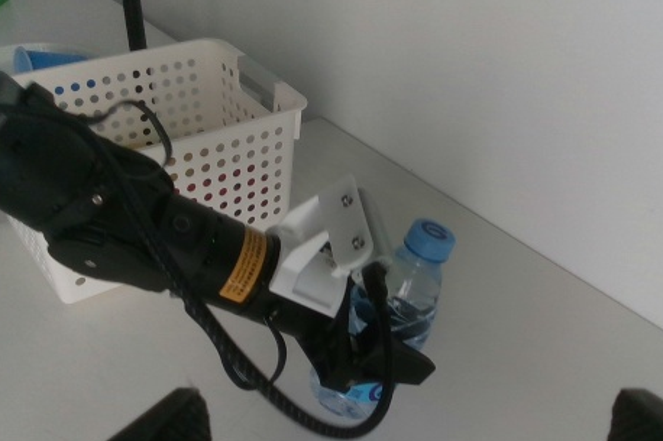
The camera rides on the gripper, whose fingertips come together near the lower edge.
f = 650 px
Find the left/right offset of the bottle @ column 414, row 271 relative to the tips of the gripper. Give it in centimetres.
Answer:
right by 1.8 cm
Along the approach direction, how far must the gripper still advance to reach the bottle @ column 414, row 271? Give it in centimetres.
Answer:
30.3 cm
